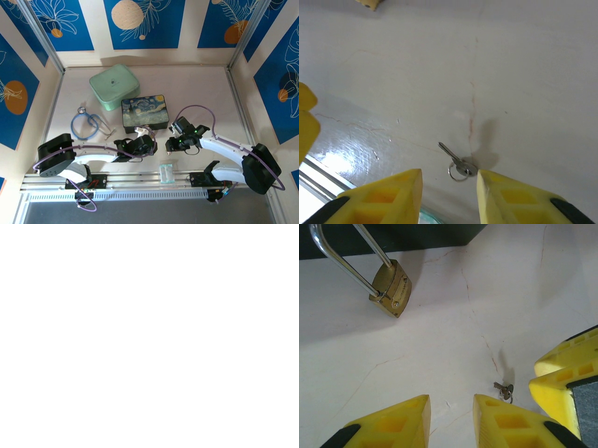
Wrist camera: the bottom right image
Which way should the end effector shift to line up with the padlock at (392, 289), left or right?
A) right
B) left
B
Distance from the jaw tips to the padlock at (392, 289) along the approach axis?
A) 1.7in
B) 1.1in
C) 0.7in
A
